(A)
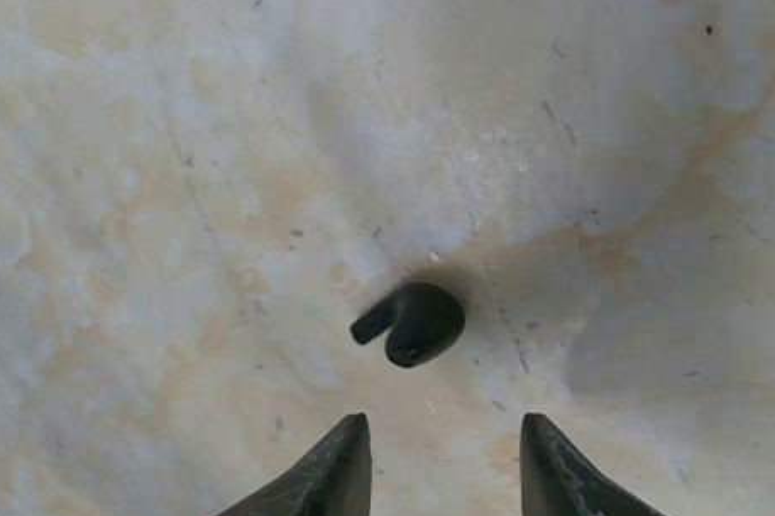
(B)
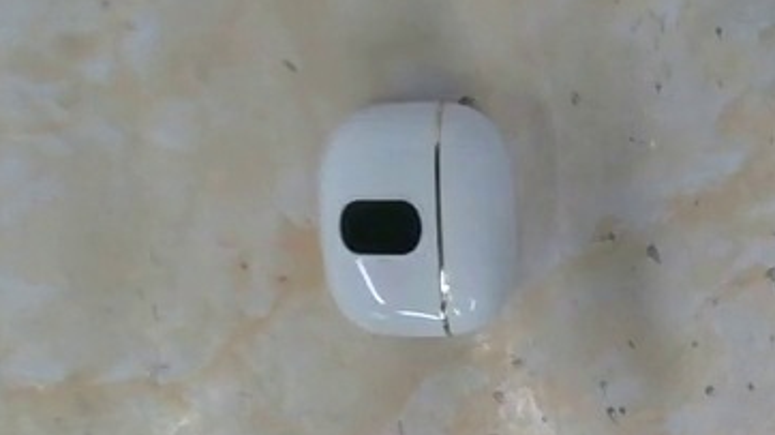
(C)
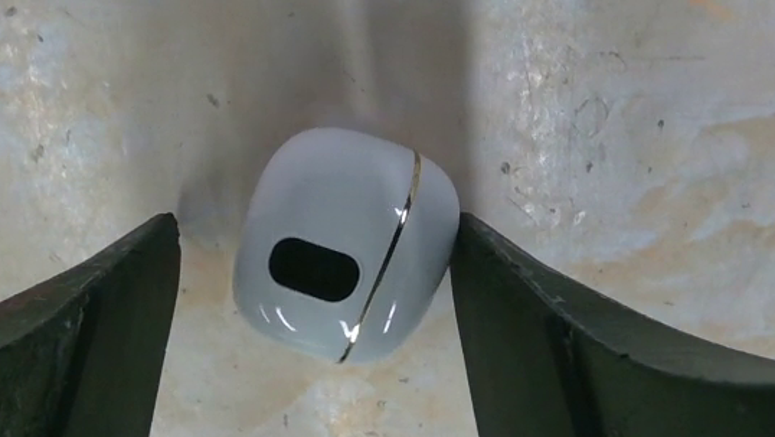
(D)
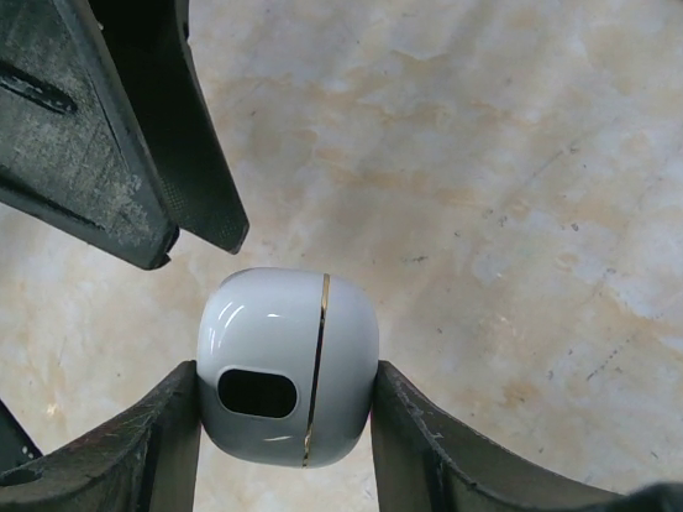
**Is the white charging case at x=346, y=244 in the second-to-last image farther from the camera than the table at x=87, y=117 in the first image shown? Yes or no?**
No.

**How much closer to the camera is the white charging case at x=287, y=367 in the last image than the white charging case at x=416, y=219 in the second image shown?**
8.3 centimeters.

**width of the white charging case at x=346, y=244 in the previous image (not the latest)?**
~4.4 centimeters.

